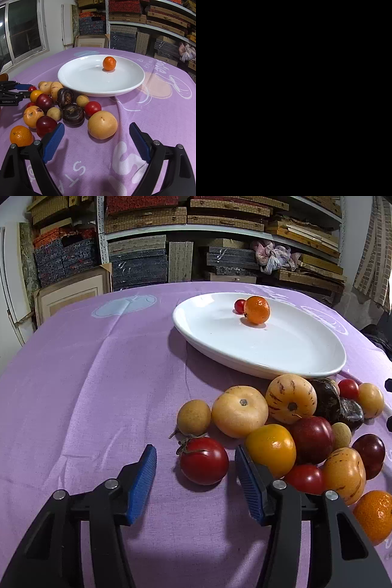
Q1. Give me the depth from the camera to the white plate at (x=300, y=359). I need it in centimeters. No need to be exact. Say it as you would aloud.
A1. twenty-two centimetres

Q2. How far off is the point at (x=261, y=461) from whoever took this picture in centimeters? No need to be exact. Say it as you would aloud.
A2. ten centimetres

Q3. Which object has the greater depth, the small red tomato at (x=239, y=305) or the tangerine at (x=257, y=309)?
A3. the small red tomato

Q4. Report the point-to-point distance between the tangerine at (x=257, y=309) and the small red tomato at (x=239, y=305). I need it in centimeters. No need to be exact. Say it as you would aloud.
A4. six centimetres

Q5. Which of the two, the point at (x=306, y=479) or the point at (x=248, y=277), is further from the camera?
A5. the point at (x=248, y=277)

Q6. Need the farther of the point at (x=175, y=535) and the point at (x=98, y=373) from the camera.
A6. the point at (x=98, y=373)

